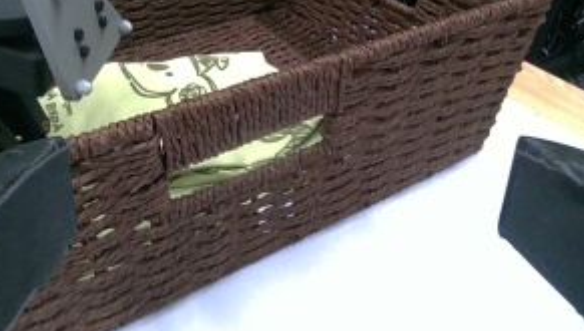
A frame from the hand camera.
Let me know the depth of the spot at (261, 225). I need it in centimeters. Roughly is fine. approximately 23 cm
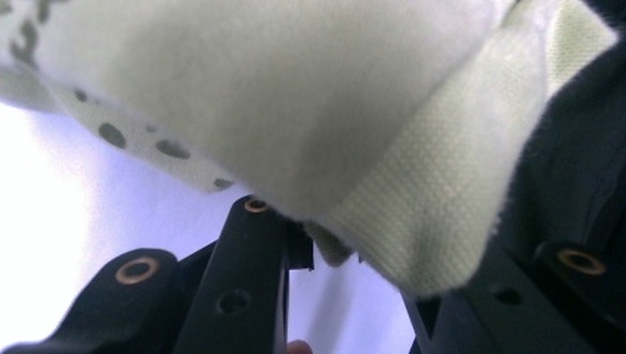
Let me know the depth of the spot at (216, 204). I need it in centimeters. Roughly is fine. approximately 10 cm
